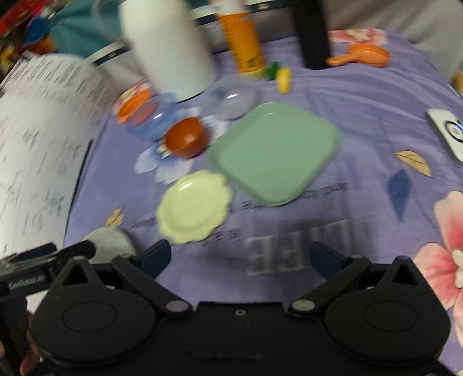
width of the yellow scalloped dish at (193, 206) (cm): 10
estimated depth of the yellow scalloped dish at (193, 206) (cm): 26
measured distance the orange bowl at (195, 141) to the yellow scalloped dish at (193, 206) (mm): 90
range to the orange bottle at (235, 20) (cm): 27
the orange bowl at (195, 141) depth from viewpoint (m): 0.28
